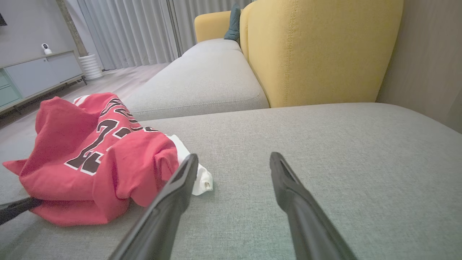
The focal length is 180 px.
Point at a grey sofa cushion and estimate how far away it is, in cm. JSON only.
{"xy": [207, 84], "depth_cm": 66.5}
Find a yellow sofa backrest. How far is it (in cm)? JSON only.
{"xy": [318, 42], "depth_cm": 43.6}
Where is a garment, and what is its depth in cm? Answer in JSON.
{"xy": [101, 161], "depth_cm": 17.8}
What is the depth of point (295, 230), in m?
0.070
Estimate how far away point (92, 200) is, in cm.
19.0
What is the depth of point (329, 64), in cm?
46.2
